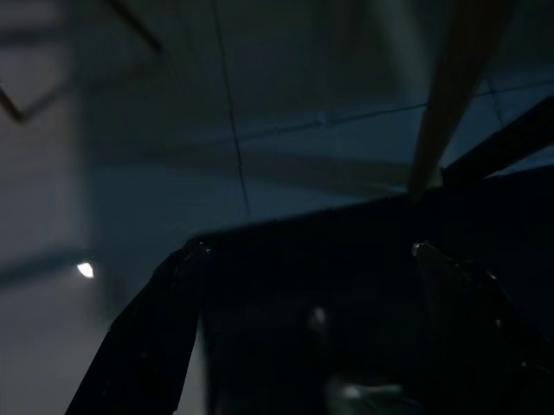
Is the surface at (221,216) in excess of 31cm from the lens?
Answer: Yes
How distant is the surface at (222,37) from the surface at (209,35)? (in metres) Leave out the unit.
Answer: 0.032
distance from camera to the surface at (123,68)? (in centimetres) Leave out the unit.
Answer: 85.6
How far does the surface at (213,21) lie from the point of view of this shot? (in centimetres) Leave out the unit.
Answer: 86.8
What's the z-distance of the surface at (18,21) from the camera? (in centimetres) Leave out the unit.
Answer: 87.7
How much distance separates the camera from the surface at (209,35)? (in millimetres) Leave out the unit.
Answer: 861
